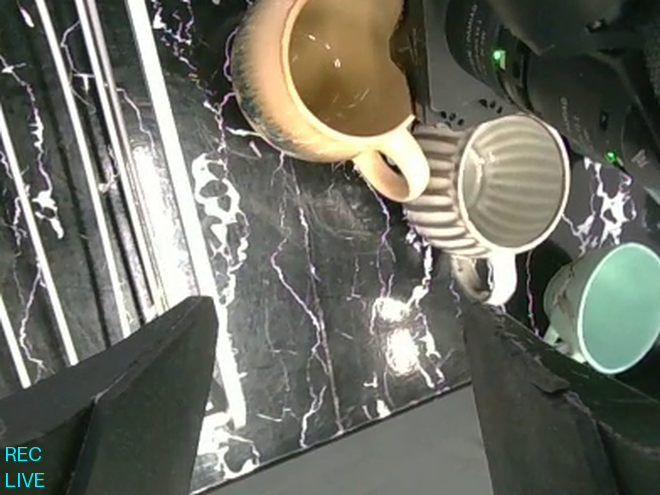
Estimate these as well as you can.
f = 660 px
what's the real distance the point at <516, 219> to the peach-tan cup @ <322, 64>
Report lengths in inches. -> 6.2 inches
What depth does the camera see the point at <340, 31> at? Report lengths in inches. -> 14.4 inches
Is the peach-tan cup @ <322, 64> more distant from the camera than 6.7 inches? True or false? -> true
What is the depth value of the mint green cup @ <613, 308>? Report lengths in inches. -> 19.2 inches
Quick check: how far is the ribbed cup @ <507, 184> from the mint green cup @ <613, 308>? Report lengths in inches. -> 5.6 inches
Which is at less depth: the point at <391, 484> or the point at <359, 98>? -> the point at <359, 98>
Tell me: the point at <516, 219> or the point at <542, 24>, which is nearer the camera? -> the point at <542, 24>
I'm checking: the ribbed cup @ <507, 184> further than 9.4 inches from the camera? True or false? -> true
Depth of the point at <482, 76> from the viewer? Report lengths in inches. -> 9.8 inches
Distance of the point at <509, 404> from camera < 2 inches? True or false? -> false
